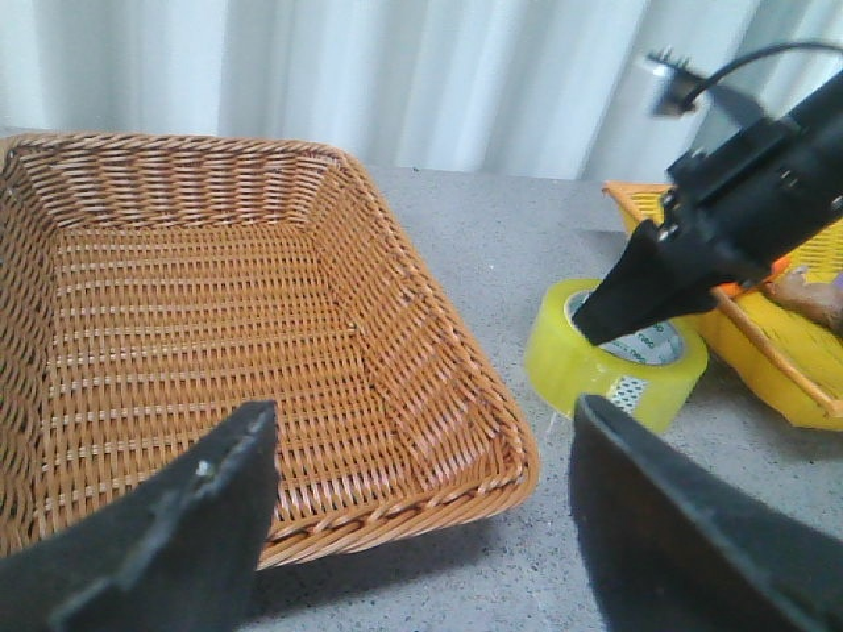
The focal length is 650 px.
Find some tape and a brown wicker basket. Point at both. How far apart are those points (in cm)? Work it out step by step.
Tape: pixel (648, 369), depth ~ 38.6 cm
Brown wicker basket: pixel (189, 277), depth ~ 41.4 cm
Offset in the image plane ~ 28.7 cm
Depth offset = 41.4 - 38.6 = 2.8 cm
Distance = sqrt(offset in the image plane**2 + depth offset**2) = sqrt(28.7**2 + 2.8**2) = 28.8 cm
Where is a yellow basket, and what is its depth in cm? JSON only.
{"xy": [756, 336], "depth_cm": 41.7}
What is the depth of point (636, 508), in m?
0.086
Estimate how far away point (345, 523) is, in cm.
23.7
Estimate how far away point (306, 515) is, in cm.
29.0
